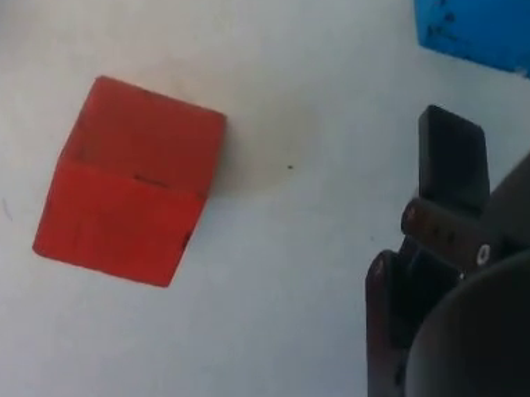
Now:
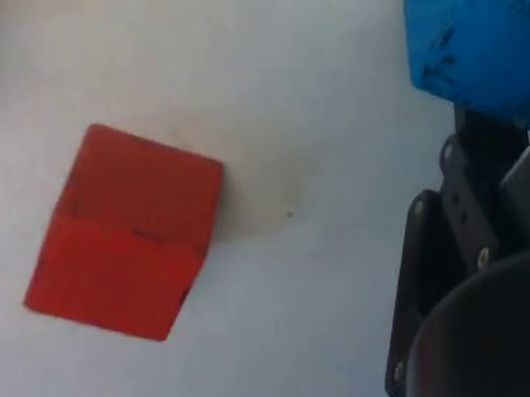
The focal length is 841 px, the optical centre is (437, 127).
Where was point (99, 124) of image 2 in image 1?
[106, 76]
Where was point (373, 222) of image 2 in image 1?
[371, 179]
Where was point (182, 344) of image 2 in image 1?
[185, 294]
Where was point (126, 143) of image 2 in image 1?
[132, 94]
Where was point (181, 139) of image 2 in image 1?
[184, 92]
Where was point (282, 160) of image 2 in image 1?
[282, 115]
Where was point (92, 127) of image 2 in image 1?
[99, 78]
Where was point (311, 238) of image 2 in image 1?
[310, 192]
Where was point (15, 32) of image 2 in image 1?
out of view
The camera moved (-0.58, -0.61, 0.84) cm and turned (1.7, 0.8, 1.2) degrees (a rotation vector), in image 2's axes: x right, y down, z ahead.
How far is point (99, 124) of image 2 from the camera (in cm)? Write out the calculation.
Same point in image 1: (106, 76)
Lens distortion: small
With the camera's turn undone = (106, 76) rotated by (-1.7, -0.8, -1.2) degrees = (92, 108)
Shift in y = 108 - 124 = -16 px
Pixels from centre = 108 - 127 = -19 px
Depth = (focal length * move down - pixels from centre * move ahead) / shift = (841 * (-0.61) - (-19) * 0.84) / (-16) = (-513.01 - (-15.96)) / (-16) = -497.05 / (-16) = 31.1 cm
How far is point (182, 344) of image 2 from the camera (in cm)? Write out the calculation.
Same point in image 1: (185, 294)
Lens distortion: small
With the camera's turn undone = (185, 294) rotated by (-1.7, -0.8, -1.2) degrees = (174, 326)
Shift in y = 326 - 344 = -18 px
Pixels from centre = 326 - 127 = 199 px
Depth = (focal length * move down - pixels from centre * move ahead) / shift = (841 * (-0.61) - 199 * 0.84) / (-18) = (-513.01 - 167.16) / (-18) = -680.17 / (-18) = 37.8 cm
